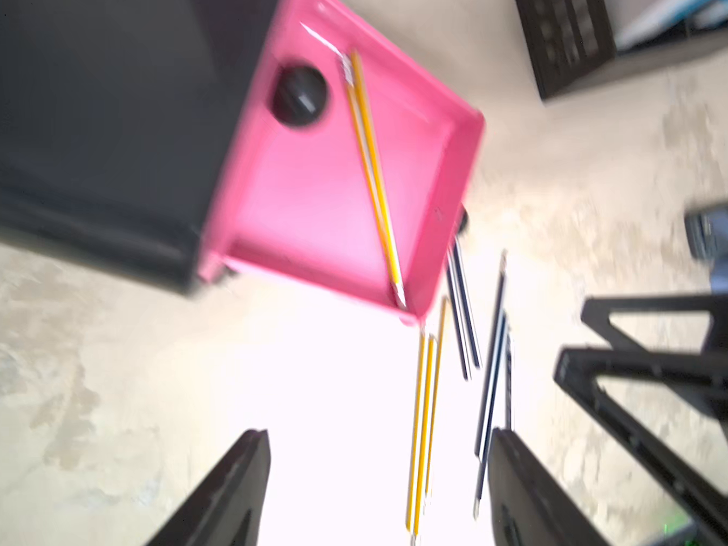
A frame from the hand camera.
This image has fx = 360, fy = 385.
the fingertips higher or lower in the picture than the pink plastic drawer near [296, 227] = lower
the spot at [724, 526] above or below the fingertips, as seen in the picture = below
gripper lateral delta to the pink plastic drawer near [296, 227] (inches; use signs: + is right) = -3
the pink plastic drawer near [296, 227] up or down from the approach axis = down
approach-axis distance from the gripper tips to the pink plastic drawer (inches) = 7
